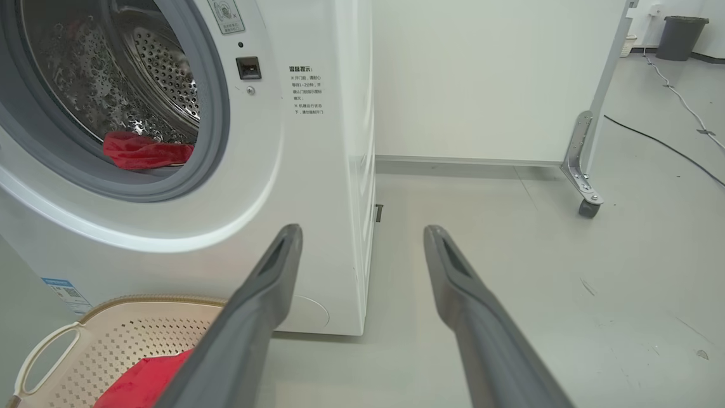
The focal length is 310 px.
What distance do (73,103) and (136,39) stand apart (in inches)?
10.38

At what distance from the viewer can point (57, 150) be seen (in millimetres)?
388

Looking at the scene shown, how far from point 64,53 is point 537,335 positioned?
0.936 metres

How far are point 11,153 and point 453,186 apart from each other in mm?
957

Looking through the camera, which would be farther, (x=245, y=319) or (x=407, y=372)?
(x=407, y=372)

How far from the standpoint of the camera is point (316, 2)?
261mm

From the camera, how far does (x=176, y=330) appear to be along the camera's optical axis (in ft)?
1.610

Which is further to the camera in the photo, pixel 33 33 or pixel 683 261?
pixel 683 261

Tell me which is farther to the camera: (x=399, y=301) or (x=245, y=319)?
(x=399, y=301)

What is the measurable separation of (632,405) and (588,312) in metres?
0.176

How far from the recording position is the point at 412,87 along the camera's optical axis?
84.3cm

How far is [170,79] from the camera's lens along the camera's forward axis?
0.681 meters

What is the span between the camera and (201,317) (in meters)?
0.473

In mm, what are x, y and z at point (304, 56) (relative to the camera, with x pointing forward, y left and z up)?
(283, 52, 130)

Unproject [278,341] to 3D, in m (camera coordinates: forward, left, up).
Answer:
(0.550, 0.156, -0.251)

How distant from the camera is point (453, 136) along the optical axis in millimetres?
912

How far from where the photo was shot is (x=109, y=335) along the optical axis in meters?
0.453
